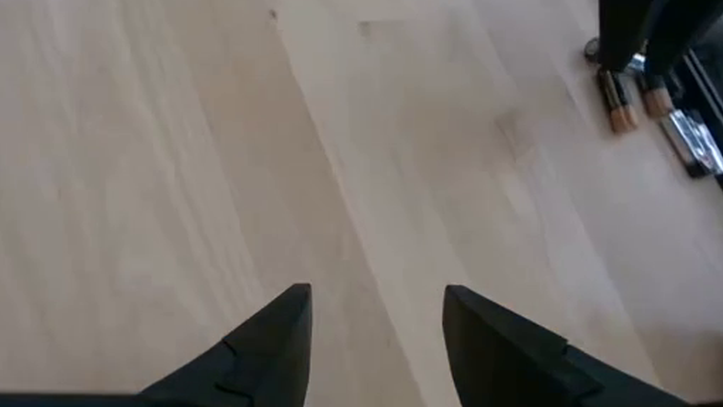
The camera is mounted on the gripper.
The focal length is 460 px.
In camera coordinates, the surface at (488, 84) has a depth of 27 cm.
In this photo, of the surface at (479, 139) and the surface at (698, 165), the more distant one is the surface at (698, 165).
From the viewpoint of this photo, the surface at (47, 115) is 16 cm away.
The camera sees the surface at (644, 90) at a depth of 34 cm.
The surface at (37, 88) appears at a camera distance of 16 cm.
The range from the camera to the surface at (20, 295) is 14 cm.
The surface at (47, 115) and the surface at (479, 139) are 20 cm apart.
